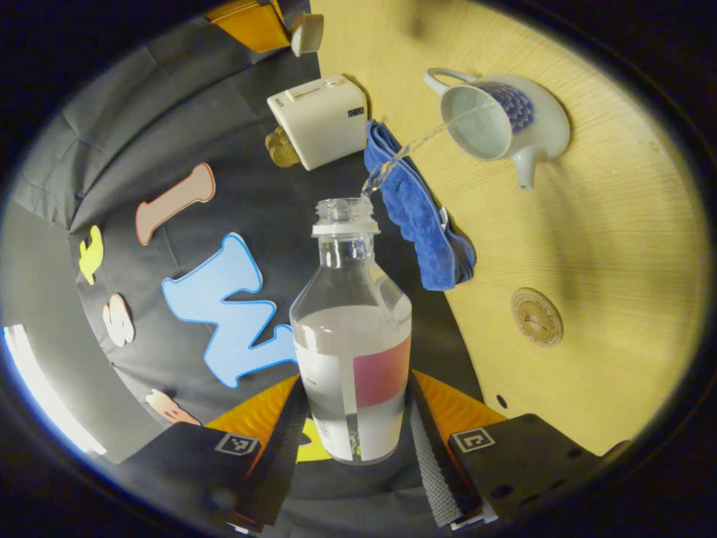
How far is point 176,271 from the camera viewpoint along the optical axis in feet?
1.70

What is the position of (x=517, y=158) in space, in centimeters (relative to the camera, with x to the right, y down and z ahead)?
(9.9, -7.8, 10.8)

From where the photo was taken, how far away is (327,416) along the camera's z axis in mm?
103

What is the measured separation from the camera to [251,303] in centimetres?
52.1

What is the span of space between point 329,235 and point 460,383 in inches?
25.94

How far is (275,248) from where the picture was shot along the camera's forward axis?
0.52 meters

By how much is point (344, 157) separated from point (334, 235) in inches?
19.99

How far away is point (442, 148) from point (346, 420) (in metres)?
0.35

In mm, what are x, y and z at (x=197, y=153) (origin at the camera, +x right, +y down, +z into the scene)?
(-476, -397, 514)

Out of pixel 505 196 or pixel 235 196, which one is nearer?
pixel 505 196

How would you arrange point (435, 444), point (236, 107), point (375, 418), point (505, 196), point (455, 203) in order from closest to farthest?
point (435, 444), point (375, 418), point (505, 196), point (455, 203), point (236, 107)

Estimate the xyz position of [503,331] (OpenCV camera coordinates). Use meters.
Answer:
(0.266, 0.127, 0.363)

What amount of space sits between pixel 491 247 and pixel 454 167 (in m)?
0.14

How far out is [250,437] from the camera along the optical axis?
0.208 feet

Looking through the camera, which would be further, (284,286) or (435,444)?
(284,286)

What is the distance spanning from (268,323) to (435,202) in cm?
46.8

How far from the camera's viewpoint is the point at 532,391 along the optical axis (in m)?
0.31

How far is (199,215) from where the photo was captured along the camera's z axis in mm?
520

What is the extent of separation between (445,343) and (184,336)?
71.2 centimetres

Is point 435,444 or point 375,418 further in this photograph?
point 375,418

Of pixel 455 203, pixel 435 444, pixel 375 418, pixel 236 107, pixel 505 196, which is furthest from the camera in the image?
pixel 236 107

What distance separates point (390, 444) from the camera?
115 mm

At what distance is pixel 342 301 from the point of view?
9.8 centimetres
